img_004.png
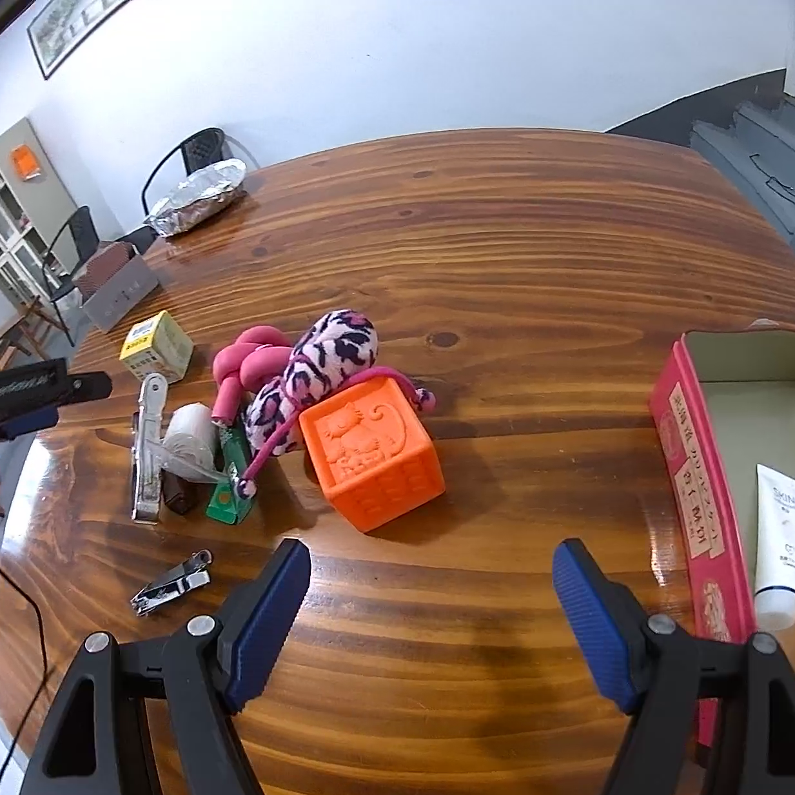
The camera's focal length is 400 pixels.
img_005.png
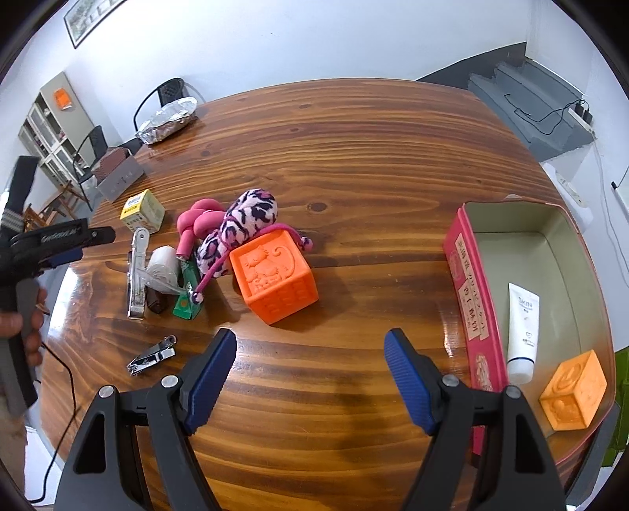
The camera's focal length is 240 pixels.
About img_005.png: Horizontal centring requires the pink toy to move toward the right.
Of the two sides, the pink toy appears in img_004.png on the left.
